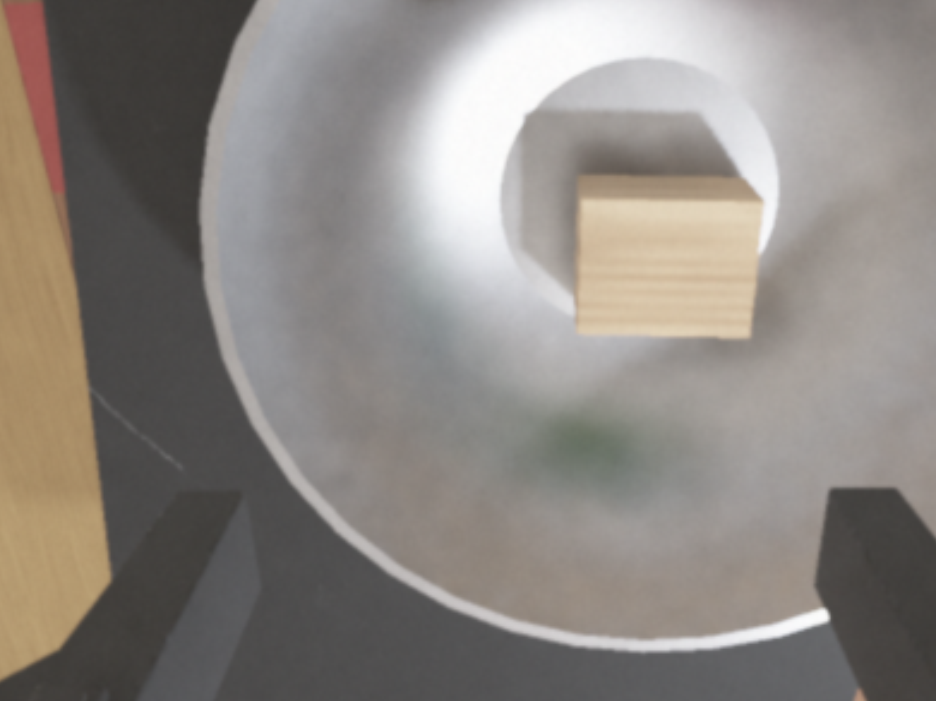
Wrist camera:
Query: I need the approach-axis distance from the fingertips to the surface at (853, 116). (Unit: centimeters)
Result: 11.0 cm.
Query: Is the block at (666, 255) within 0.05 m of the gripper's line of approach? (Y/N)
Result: Y.
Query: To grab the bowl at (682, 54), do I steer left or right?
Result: Right.
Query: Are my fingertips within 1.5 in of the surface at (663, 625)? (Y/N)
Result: N.
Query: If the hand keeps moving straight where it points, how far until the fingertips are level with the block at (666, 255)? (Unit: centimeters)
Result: 9.4 cm.
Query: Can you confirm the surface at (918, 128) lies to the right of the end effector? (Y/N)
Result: Y.
